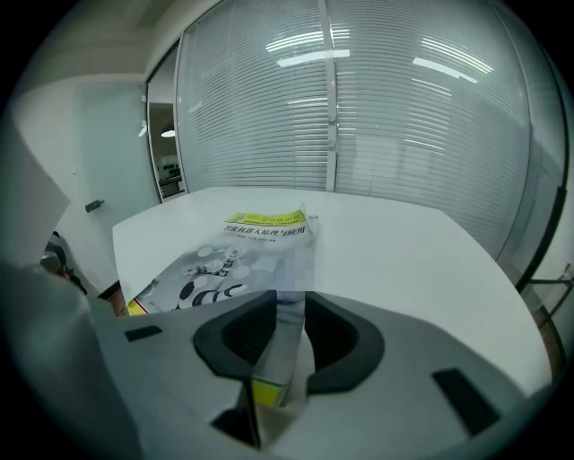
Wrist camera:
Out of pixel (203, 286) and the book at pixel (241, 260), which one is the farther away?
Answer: the book at pixel (241, 260)
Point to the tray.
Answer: The camera can't see the tray from here.
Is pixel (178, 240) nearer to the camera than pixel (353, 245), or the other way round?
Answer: pixel (353, 245)
